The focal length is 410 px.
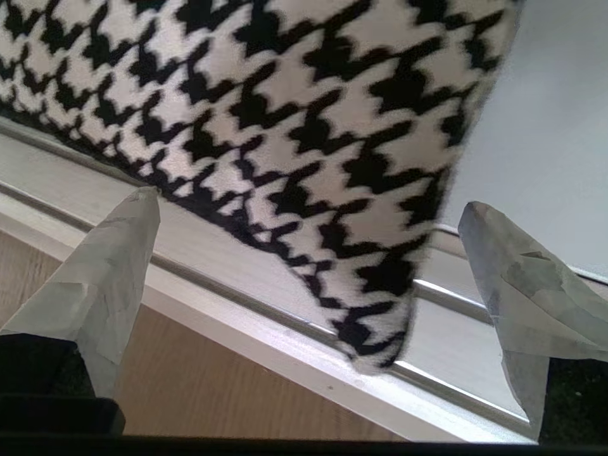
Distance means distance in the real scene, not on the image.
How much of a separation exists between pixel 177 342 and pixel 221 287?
0.112 meters

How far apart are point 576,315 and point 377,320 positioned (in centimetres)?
4.5

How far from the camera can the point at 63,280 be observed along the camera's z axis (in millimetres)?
80

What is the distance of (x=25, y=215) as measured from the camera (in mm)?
271

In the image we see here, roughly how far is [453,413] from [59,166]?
0.272 metres

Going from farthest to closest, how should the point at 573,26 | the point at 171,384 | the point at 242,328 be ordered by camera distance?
1. the point at 171,384
2. the point at 242,328
3. the point at 573,26

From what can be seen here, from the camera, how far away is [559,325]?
0.259 ft

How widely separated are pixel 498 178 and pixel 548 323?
4.61 inches

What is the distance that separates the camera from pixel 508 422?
0.187 meters

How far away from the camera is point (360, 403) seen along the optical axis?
209 mm

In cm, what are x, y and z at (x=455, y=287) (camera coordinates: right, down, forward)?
(6.9, 2.7, 19.2)

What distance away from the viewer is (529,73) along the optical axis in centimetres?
18.0

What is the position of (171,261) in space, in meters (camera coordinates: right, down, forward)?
(-0.078, 0.020, 0.234)

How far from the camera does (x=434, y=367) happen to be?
0.640 ft

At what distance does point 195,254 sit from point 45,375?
170 mm

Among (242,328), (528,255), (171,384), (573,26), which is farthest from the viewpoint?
(171,384)

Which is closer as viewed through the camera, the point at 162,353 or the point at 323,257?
the point at 323,257

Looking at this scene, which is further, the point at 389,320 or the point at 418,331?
the point at 418,331

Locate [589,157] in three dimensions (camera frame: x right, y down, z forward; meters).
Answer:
(0.116, -0.029, 0.174)

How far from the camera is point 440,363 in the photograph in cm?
19.4

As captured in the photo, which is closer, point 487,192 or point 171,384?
point 487,192

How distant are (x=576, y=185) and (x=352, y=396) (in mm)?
139

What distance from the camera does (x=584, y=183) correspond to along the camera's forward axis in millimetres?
175
